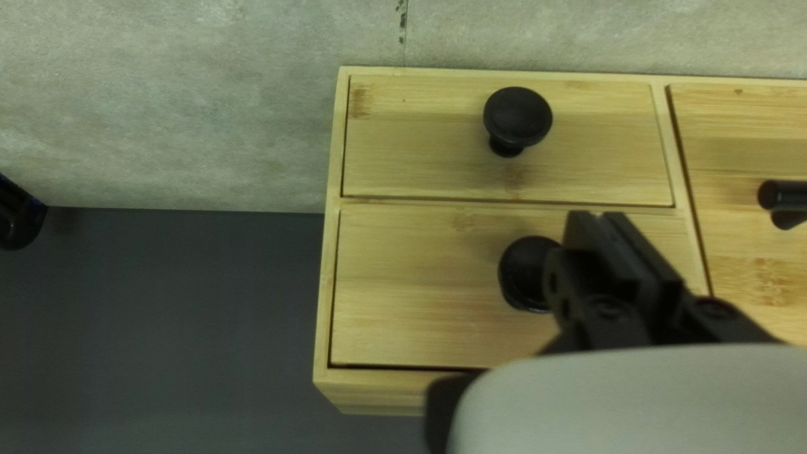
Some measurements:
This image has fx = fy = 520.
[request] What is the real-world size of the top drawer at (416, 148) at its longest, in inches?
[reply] 6.0 in.
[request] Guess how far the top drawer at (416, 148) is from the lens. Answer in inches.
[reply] 9.6 in.
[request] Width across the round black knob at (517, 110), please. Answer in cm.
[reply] 3.1 cm.
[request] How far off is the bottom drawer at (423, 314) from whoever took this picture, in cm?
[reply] 21.5 cm.
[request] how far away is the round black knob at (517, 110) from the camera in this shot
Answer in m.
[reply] 0.229 m.
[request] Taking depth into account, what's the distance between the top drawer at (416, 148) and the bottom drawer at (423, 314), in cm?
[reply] 7.9 cm.
